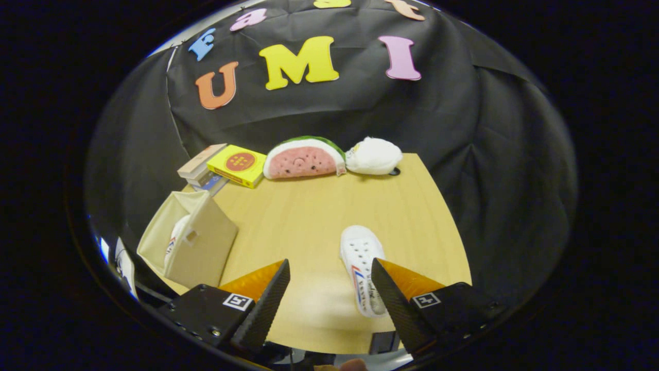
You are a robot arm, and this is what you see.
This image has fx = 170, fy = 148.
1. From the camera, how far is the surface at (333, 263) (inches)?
about 13.0 inches
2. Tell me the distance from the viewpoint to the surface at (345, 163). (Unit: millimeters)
about 588 millimeters
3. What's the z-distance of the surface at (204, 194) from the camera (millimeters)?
about 311 millimeters
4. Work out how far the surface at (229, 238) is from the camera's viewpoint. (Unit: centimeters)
about 37.0 centimeters
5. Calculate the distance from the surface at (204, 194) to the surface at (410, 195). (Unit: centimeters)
about 57.5 centimeters
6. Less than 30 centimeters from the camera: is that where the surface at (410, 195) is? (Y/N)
N
